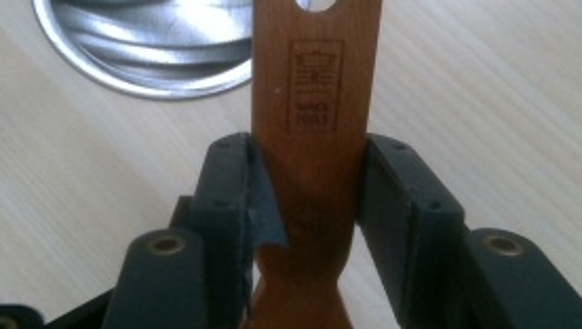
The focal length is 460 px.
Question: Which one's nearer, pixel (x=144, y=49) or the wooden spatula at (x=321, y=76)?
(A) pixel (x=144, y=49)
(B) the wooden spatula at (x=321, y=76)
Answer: B

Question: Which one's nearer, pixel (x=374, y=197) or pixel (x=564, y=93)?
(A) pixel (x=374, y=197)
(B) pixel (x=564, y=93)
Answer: A

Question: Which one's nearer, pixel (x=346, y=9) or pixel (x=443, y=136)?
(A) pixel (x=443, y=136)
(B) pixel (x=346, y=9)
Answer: B

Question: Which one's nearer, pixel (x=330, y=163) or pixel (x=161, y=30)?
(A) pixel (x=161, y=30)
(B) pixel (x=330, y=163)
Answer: B

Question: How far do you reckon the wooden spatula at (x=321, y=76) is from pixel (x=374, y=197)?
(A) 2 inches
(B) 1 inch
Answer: B

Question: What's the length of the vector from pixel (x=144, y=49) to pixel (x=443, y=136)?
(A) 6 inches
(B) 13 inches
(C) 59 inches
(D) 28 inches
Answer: A

